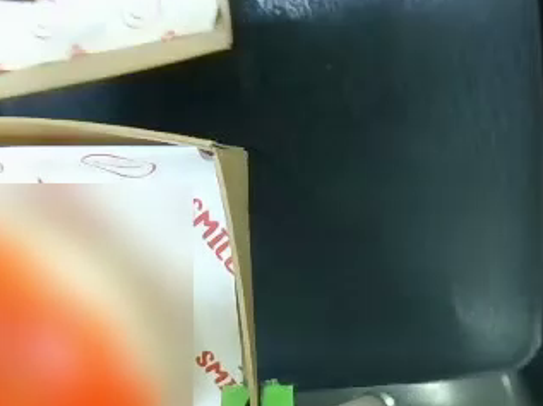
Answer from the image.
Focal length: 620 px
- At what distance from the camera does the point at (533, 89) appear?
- 24.9 cm
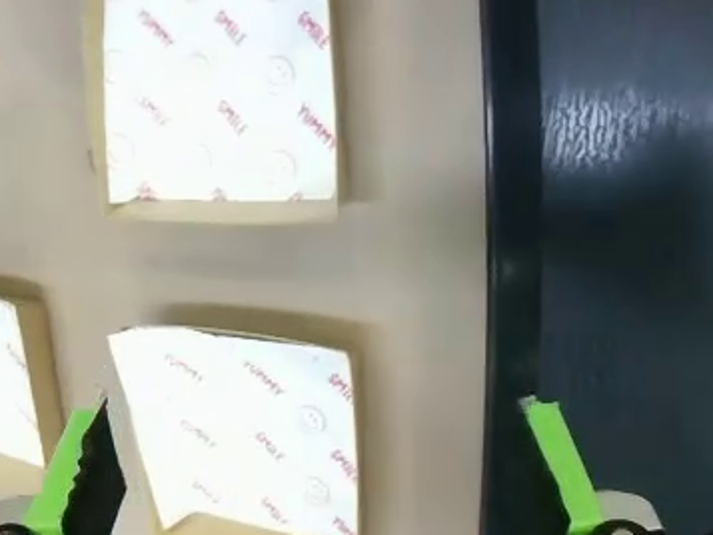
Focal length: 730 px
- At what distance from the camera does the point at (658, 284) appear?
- 28.5 cm
